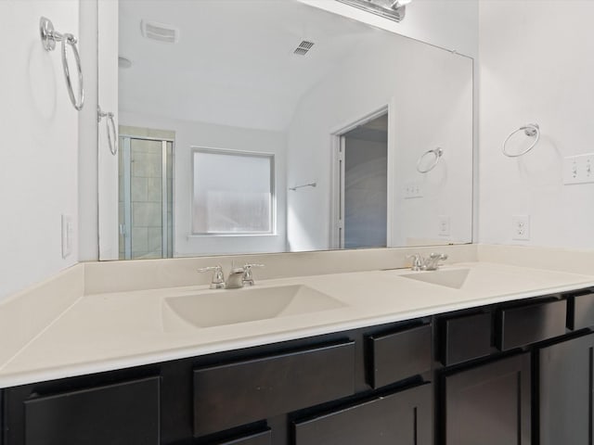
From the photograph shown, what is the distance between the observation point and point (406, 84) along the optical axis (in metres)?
1.58

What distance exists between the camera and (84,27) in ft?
3.28

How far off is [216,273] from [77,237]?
438mm

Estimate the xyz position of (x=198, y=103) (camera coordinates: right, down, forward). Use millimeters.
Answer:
(-374, -451, 1150)

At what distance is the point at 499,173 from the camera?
1.61 meters

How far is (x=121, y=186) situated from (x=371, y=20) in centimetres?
134

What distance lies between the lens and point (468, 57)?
1.71 m

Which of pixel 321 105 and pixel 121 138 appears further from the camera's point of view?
pixel 321 105

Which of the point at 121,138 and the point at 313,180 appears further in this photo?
the point at 313,180

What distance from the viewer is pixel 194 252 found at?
3.69ft

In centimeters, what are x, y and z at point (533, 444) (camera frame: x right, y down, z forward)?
(78, 73, 100)

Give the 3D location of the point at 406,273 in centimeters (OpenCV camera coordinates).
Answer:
(49, 23, 137)

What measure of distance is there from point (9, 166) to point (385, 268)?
1.33 m

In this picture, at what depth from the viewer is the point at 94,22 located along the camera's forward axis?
1.02 metres

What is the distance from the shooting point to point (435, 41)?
5.35 feet

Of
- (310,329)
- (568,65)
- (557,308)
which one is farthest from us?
(568,65)

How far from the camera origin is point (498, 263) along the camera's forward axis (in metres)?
1.59

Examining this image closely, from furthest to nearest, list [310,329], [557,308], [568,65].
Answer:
[568,65], [557,308], [310,329]

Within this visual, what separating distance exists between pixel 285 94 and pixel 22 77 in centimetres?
91

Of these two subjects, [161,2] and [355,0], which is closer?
[161,2]

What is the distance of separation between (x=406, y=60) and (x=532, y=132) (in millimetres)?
694

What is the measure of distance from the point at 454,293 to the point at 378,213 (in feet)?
2.08

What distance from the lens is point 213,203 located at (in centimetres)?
118
